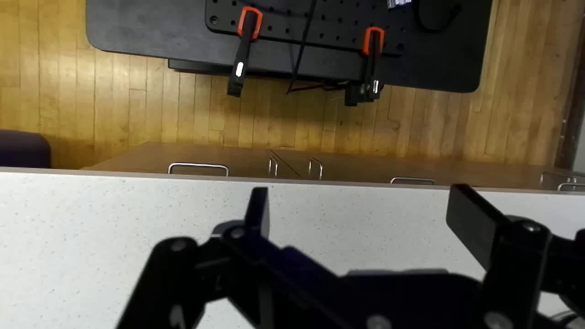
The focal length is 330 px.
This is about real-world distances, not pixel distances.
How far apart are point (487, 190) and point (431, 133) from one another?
3.204 ft

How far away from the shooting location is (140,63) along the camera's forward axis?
124.3 cm

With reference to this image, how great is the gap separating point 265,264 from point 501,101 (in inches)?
71.45

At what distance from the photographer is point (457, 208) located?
0.151m

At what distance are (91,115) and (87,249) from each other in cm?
93.8

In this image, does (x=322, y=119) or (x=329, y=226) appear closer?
(x=329, y=226)

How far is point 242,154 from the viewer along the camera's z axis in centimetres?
112.1

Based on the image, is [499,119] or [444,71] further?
[499,119]

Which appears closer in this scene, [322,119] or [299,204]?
[299,204]

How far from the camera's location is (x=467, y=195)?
14.4 cm

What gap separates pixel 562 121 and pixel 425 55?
5.261ft

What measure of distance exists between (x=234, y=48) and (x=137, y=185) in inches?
9.61

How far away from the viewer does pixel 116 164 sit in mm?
732

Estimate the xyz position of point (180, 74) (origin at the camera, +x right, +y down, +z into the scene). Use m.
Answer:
(-0.440, -0.330, 1.277)

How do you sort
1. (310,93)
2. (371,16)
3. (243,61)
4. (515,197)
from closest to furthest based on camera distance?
(243,61), (371,16), (515,197), (310,93)

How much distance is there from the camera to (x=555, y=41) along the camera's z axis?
5.250ft

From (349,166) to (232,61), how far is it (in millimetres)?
587

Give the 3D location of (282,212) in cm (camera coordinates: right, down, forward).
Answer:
(-2.0, 8.1, 52.7)

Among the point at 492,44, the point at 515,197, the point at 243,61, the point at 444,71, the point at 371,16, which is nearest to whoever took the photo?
the point at 243,61

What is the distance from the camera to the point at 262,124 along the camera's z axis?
53.77 inches

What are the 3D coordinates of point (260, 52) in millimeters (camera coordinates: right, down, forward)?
(-53, -161, 498)

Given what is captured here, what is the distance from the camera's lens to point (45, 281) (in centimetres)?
46.7

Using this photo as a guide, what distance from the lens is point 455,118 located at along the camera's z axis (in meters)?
1.548
